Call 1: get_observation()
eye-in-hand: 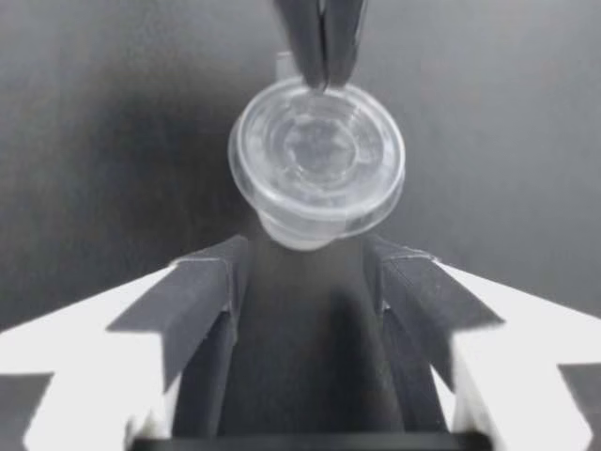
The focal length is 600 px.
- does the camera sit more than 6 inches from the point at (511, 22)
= Yep.
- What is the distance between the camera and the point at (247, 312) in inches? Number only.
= 6.4
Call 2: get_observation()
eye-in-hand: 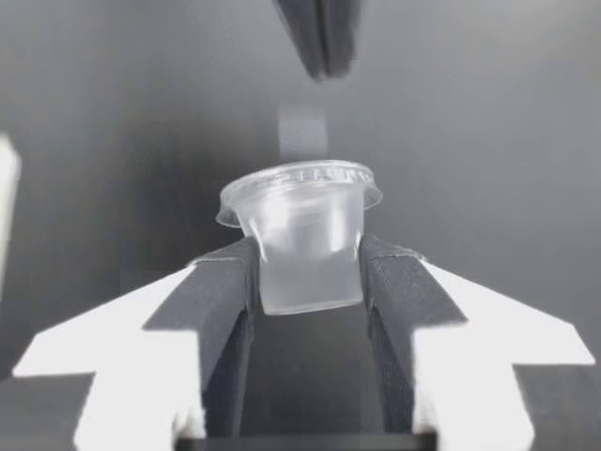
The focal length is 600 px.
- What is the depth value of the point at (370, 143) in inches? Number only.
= 9.5
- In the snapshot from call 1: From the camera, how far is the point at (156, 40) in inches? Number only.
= 7.7
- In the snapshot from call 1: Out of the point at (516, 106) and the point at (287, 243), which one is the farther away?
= point at (516, 106)
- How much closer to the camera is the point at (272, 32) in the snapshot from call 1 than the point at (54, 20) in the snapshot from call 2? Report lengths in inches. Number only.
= 1.7
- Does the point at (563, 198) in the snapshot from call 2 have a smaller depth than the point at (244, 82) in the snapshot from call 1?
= Nope.
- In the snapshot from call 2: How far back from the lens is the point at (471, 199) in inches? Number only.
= 9.3
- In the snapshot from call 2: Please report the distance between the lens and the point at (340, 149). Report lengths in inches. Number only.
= 9.4
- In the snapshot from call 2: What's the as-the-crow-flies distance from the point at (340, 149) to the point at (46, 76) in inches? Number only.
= 4.7
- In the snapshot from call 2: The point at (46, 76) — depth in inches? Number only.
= 9.3
